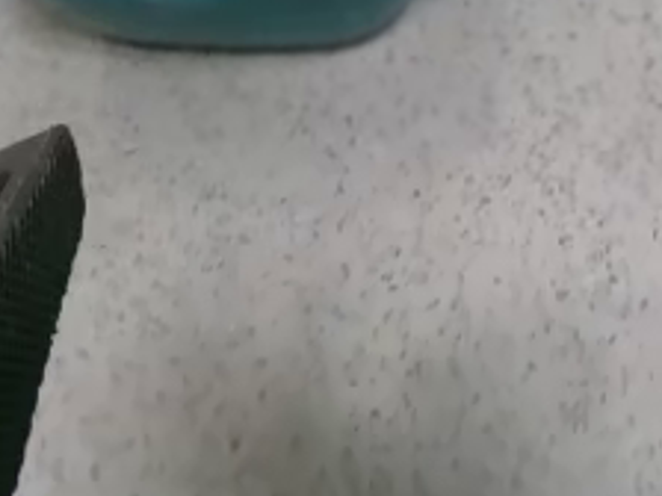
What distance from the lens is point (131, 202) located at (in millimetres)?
387

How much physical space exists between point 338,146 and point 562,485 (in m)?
0.156

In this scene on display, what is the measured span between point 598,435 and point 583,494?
0.020 m

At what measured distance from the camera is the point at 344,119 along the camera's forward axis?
0.385 meters

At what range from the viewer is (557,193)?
352 mm

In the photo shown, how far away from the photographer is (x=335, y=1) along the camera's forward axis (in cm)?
34.9

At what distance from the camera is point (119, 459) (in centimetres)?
33.5

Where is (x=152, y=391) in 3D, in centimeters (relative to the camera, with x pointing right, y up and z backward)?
(-6.3, -5.1, -34.5)

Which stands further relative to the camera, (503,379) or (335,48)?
(335,48)

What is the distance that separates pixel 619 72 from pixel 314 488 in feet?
0.649

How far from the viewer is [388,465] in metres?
0.317

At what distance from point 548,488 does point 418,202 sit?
116 mm

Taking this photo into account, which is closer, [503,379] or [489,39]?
[503,379]

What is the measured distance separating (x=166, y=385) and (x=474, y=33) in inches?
7.42

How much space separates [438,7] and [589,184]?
0.108 meters

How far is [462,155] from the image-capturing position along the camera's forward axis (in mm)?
367

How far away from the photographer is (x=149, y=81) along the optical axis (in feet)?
1.364

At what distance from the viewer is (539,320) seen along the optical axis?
0.331 meters

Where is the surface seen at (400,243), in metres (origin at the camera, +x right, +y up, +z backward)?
(0.026, 0.002, -0.355)

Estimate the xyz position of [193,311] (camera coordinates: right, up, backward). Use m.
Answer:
(-0.051, -0.023, -0.357)
